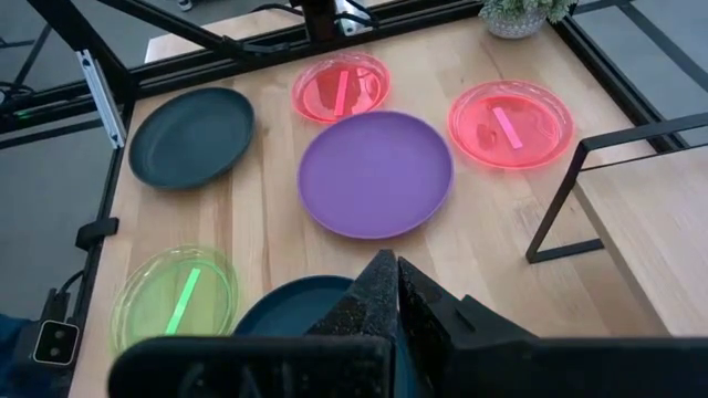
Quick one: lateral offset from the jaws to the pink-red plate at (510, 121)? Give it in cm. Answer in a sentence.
The horizontal offset in the image from the tool tip to the pink-red plate at (510, 121) is 19.7 centimetres to the right.
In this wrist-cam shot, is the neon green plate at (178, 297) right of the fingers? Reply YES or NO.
NO
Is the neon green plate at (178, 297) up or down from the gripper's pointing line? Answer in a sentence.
To aim directly at the neon green plate at (178, 297), the end effector must shift, in its own frame, down.
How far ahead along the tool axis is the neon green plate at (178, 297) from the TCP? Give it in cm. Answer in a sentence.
Along the tool axis, the neon green plate at (178, 297) sits beyond the tool tip by 26.0 centimetres.
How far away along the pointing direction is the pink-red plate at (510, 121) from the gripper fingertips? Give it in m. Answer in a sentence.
Along the gripper's pointing direction, the pink-red plate at (510, 121) lies ahead of the fingertips by 0.397 metres.
